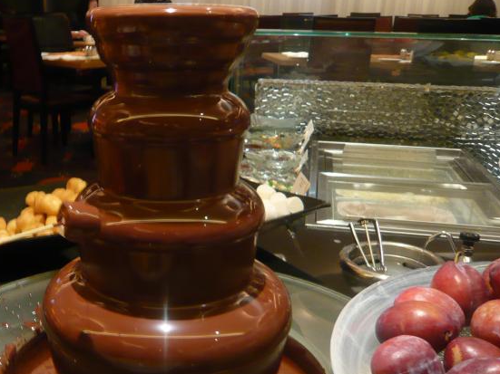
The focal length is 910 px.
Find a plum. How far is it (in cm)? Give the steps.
Position in the image: (417, 323)
Edges: (377, 319), (459, 328)
Apparent span = √((459 - 377)² + (328 - 319)²) = 82 px
Real span ≈ 7.0 cm
Distance from the camera = focal length · real span / apparent span = 910 · 7.0 / 82 = 77.7 cm
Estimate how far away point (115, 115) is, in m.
0.695
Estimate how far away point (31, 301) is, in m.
0.953
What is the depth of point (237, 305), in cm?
72.3
